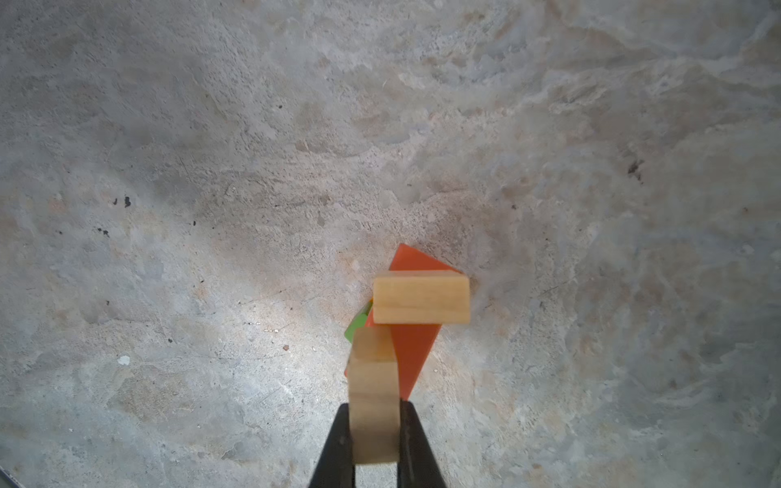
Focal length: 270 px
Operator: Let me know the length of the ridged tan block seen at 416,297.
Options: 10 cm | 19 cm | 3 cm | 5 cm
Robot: 3 cm
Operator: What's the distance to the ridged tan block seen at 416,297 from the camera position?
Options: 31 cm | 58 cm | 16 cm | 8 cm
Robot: 8 cm
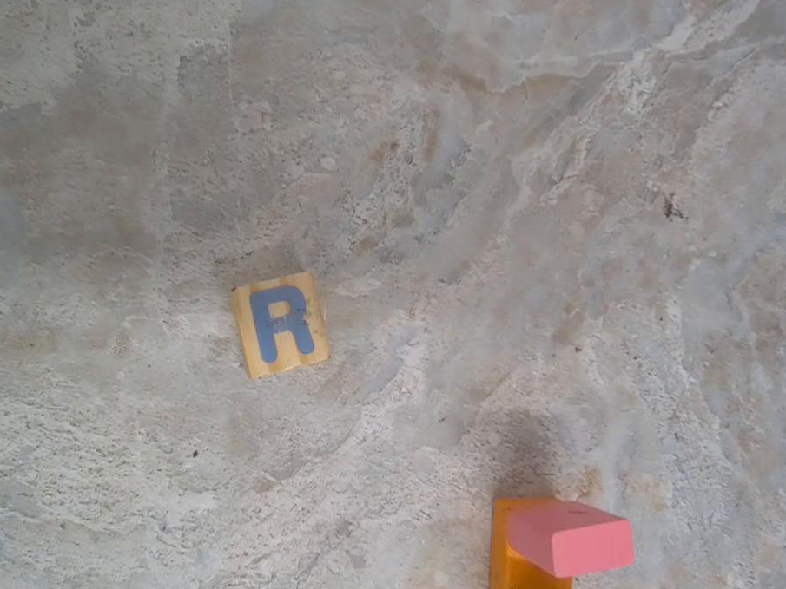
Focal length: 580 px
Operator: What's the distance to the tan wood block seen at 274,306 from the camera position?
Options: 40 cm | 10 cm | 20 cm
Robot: 20 cm
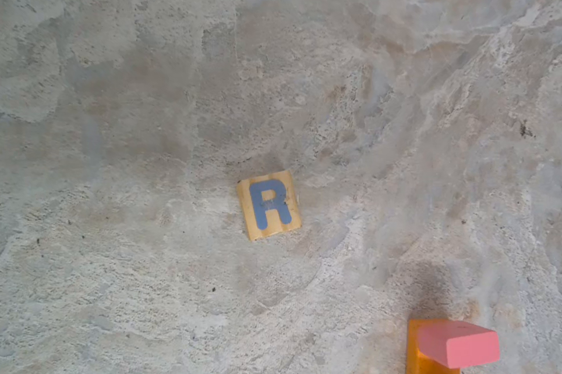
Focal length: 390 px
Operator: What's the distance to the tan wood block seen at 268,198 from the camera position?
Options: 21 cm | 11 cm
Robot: 21 cm
